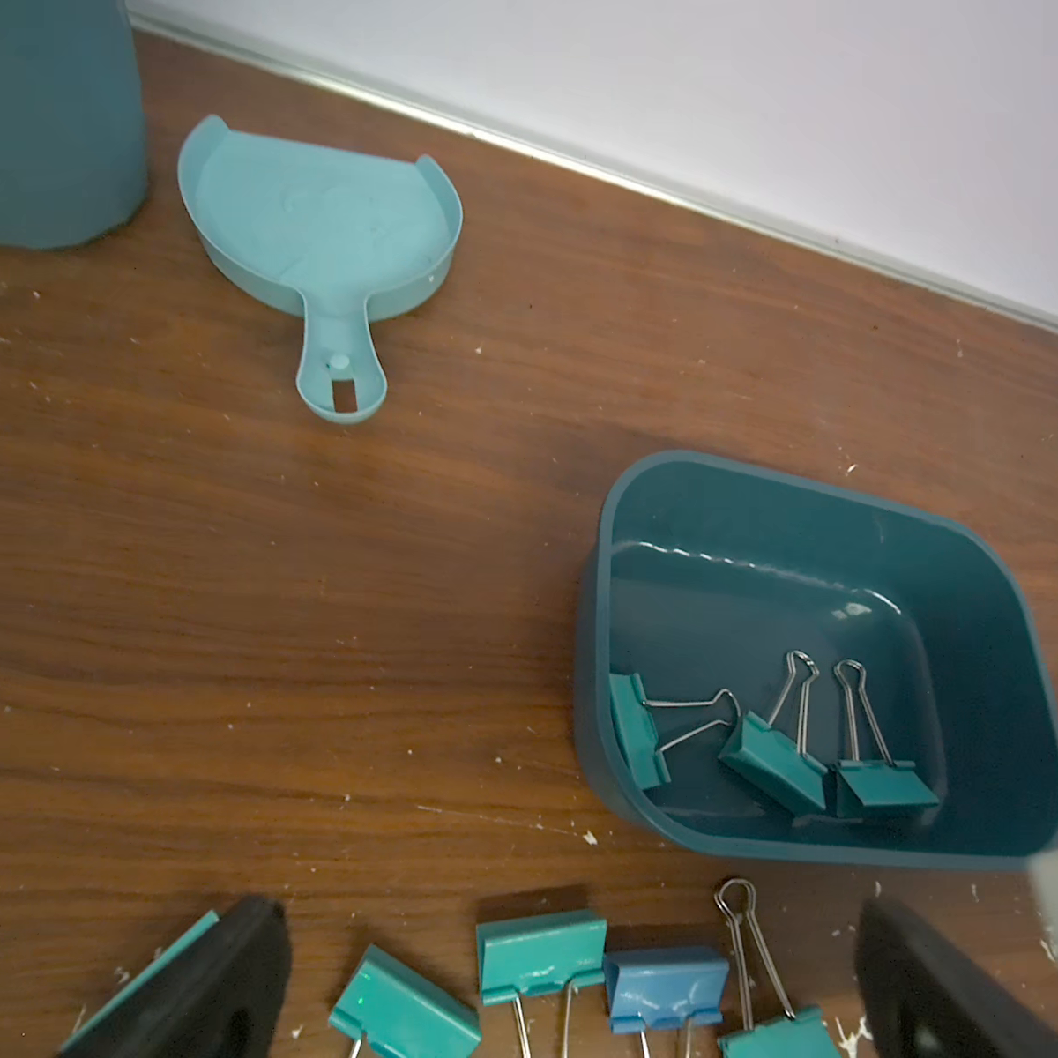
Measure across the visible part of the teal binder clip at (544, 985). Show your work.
Real size: about 5.1 cm
Endpoints: (481, 990), (602, 982)
Size in pixels = sqrt((602 - 481)^2 + (990 - 982)^2) = 121 px
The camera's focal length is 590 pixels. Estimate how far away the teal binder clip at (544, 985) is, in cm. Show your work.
Distance from the camera = focal length * real size / size in pixels = 590 * 5.1 / 121 = 24.9 cm
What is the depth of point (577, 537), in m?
0.33
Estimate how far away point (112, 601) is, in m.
0.25
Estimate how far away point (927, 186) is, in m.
0.47
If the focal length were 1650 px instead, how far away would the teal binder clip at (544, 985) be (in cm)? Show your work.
Distance from the camera = focal length * real size / size in pixels = 1650 * 5.1 / 121 = 69.5 cm
